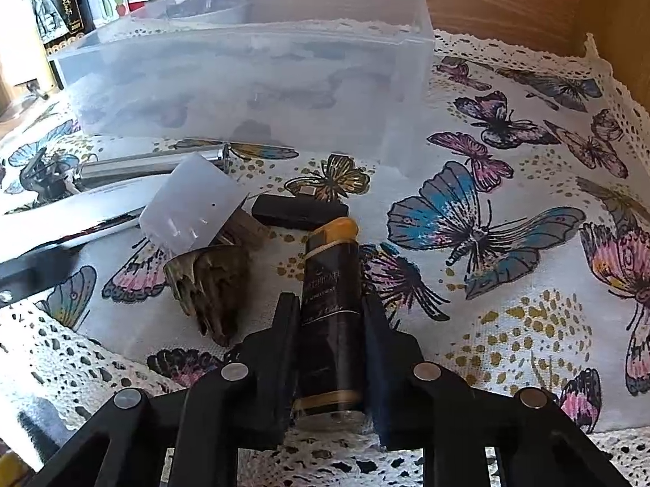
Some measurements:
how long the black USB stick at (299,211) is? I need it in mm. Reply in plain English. 43 millimeters, roughly.
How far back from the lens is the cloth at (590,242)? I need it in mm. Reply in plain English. Close to 122 millimeters.
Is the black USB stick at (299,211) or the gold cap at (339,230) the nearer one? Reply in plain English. The gold cap sits closer.
